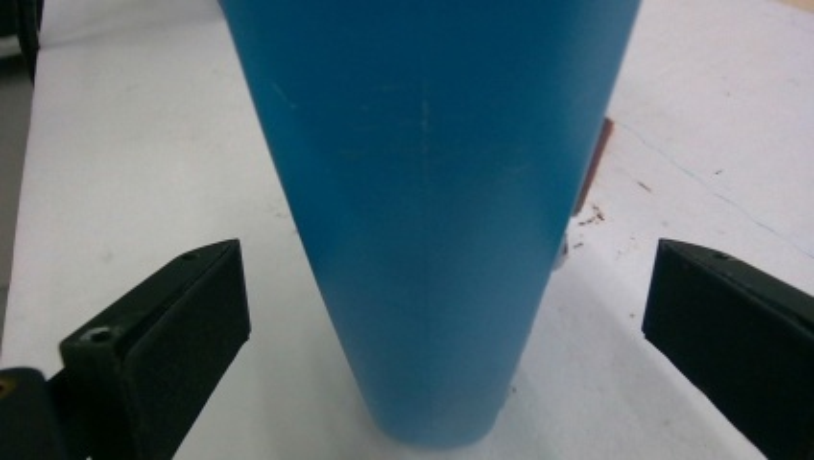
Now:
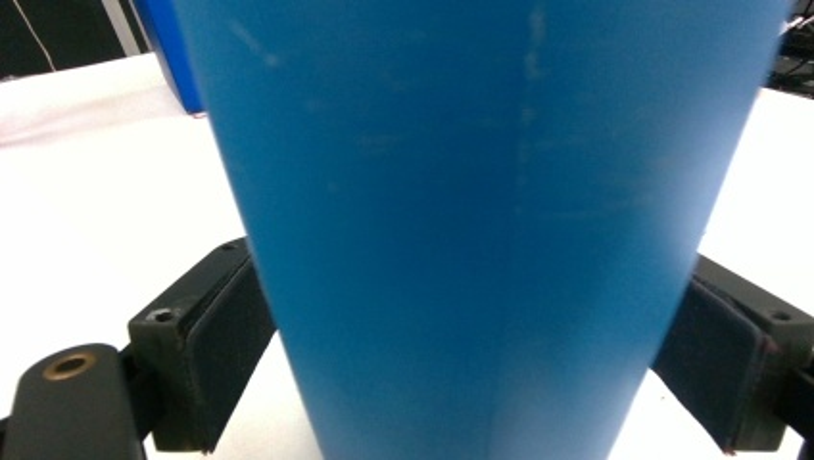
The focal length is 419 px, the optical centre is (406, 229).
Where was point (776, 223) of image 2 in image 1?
[798, 169]
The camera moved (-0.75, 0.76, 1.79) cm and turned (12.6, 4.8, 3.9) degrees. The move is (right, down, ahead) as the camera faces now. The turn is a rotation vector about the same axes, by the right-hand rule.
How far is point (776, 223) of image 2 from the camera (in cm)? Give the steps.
In image 1: (798, 169)
Lens distortion: small
With the camera's turn undone = (798, 169) rotated by (-12.6, -4.8, -3.9) degrees = (731, 239)
Disparity in x = 731 − 776 = -45 px
Pixels from centre = 731 − 406 = 325 px
Depth = (focal length × move right − pixels from centre × move ahead) ÷ disparity = (419 × (-0.75) − 325 × 1.79) ÷ (-45) = (-314.25 − 581.75) ÷ (-45) = -896 ÷ (-45) = 19.9 cm
